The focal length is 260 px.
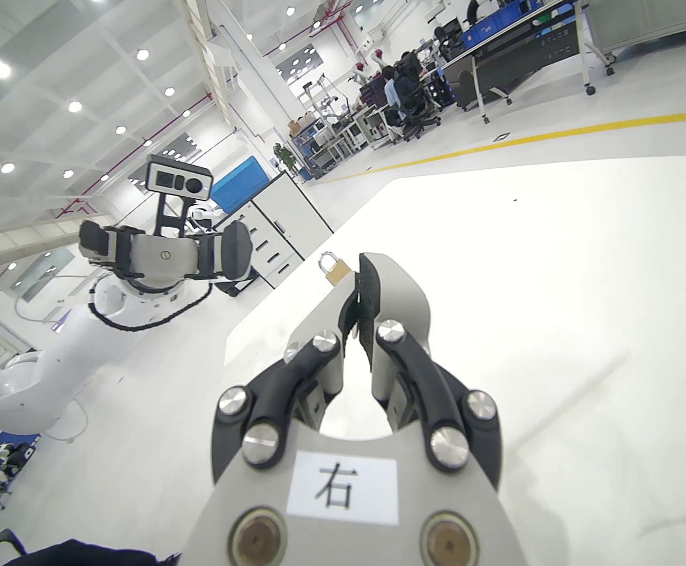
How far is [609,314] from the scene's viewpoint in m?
0.200

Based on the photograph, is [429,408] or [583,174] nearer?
[429,408]

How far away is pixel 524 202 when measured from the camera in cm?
36.6

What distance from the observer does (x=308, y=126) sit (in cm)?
573.1

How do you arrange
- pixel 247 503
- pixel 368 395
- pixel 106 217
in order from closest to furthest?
pixel 247 503 → pixel 368 395 → pixel 106 217

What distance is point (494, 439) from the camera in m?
0.065

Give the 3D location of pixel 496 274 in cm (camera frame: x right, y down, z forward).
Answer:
(17.3, 0.5, 29.6)

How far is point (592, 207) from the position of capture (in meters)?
0.294

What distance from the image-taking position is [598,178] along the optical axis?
0.324 metres

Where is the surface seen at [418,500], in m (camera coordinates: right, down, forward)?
(0.014, 0.047, 0.049)

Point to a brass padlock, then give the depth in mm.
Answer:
(336, 270), 430 mm

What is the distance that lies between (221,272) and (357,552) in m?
0.279

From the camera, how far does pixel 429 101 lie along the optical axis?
170.24 inches

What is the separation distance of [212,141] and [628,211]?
7.194 m

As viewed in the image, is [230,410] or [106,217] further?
[106,217]

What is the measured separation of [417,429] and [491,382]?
18.1 cm

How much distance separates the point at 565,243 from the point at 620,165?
0.172 metres

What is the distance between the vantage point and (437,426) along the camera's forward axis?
64mm
